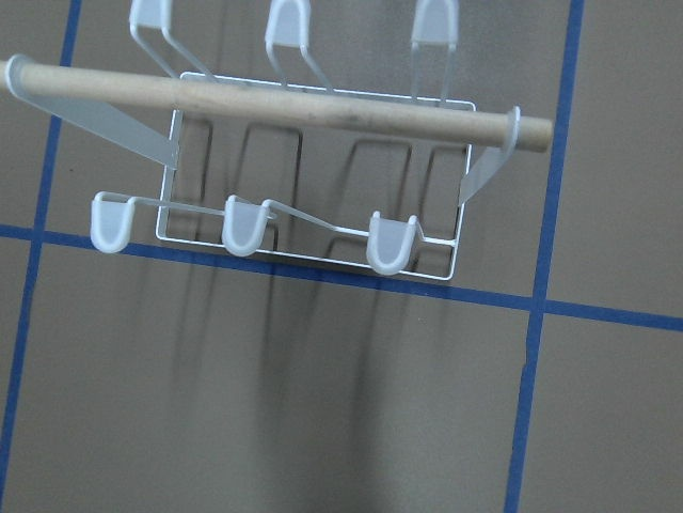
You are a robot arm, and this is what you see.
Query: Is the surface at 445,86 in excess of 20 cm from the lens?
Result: Yes.
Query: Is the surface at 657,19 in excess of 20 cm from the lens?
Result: Yes.
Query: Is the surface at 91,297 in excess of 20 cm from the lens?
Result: Yes.
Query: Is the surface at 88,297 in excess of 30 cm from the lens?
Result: Yes.
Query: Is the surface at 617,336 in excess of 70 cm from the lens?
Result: No.
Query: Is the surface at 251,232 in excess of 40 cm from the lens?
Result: No.
